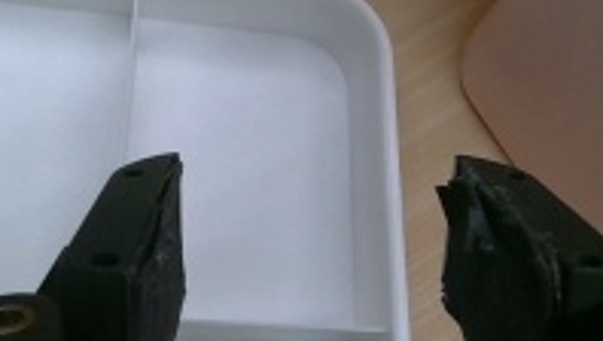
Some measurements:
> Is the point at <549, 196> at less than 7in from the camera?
yes
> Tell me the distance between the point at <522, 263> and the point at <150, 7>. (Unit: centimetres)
approx 16.9cm
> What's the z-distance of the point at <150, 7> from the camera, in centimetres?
That's 21.9cm.
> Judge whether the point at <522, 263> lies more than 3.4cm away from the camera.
yes
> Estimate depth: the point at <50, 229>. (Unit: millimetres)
Roughly 191mm.
